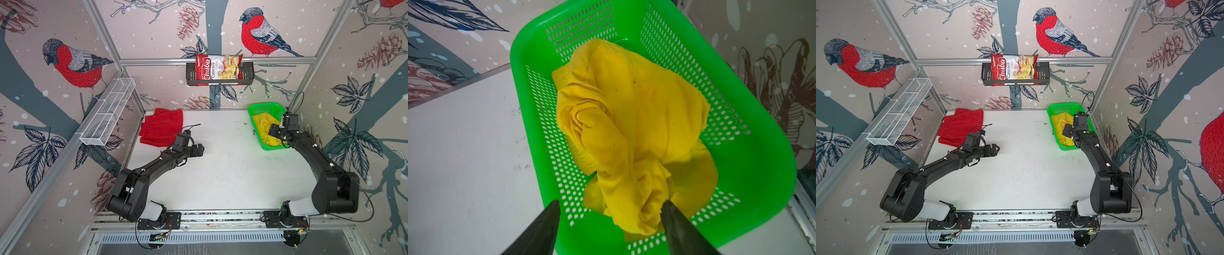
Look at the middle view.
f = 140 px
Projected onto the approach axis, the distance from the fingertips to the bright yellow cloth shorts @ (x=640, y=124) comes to 146 mm.
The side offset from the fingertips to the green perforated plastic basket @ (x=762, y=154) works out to 164 mm right.
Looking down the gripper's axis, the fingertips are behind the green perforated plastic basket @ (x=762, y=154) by 61 mm.
